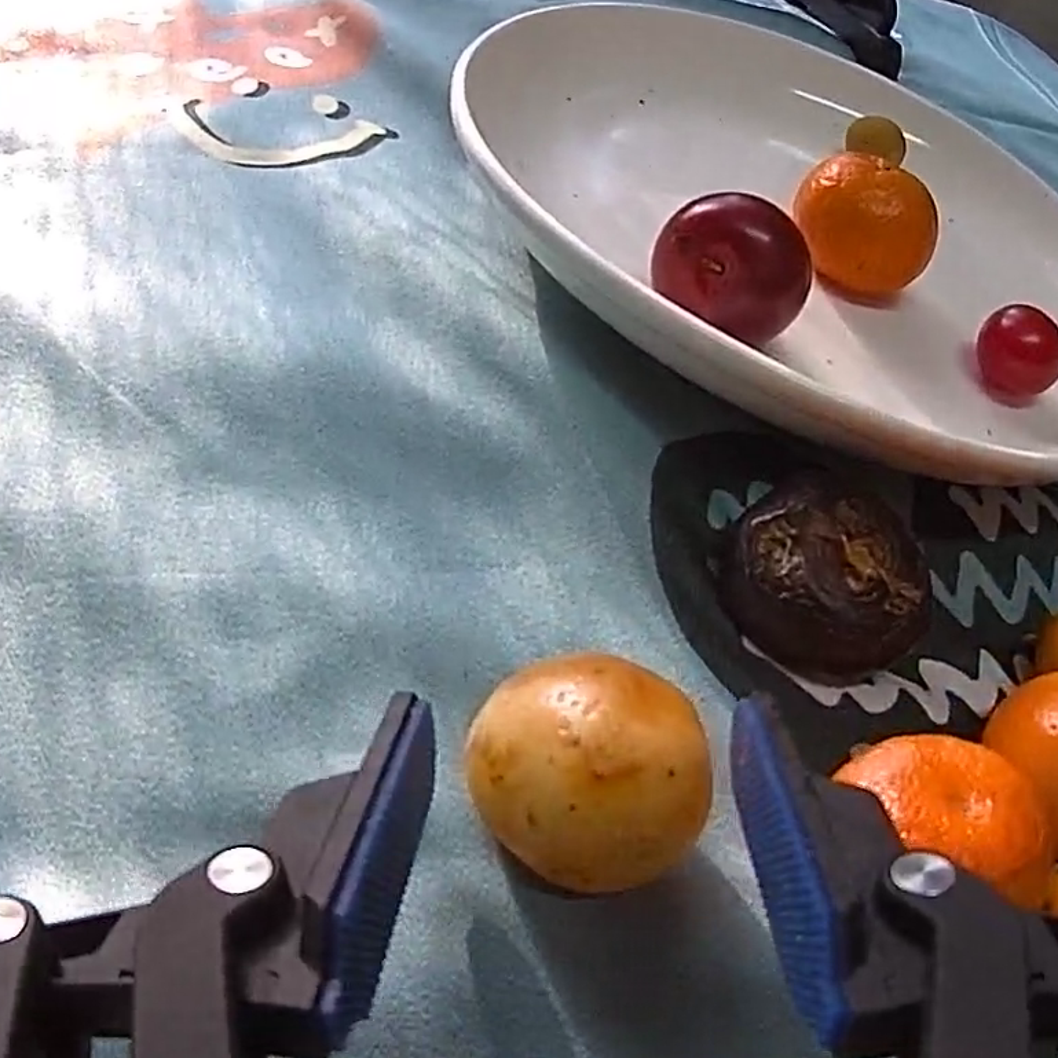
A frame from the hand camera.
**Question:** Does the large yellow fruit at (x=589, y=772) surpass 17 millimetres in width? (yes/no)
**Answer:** Yes

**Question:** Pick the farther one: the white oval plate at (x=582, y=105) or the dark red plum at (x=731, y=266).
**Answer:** That would be the white oval plate.

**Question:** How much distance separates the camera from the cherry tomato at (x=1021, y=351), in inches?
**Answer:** 8.8 inches or so.

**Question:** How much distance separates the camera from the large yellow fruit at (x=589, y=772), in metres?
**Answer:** 0.111 metres from the camera.

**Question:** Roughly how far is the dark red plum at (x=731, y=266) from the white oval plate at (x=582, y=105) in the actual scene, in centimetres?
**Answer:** Looks like 13.6 centimetres.

